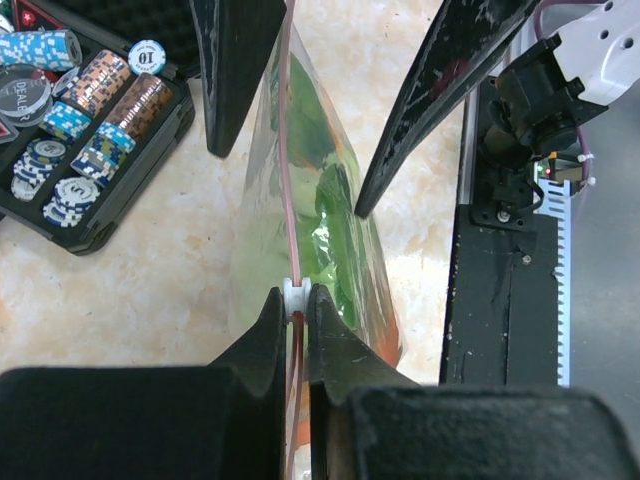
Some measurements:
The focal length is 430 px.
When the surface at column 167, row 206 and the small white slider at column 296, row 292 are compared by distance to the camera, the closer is the small white slider at column 296, row 292.
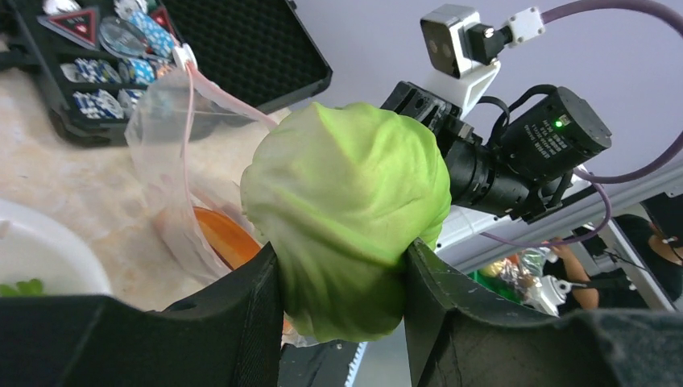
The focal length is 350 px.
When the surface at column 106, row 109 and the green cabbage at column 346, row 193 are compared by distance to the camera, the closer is the green cabbage at column 346, row 193.
